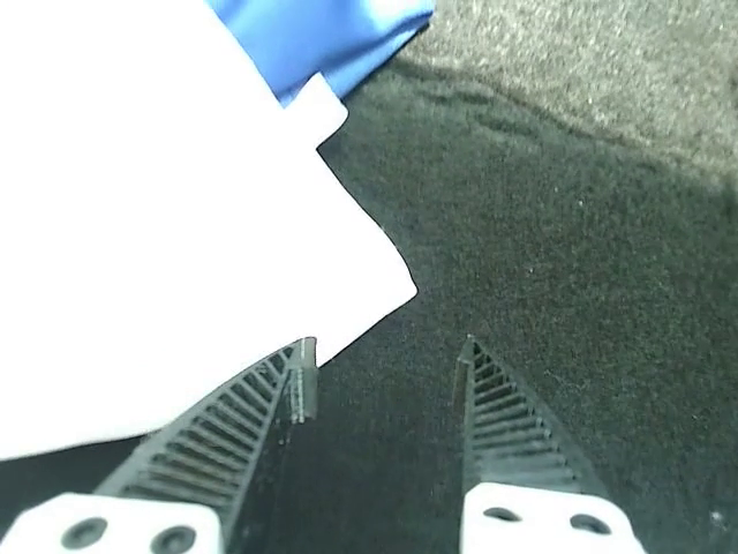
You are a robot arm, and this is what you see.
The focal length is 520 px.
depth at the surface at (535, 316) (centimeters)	18.3
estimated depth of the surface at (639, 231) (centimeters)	17.7
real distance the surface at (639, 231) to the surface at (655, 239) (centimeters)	0.6
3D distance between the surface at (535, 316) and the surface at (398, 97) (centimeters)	8.8
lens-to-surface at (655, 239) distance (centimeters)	17.8
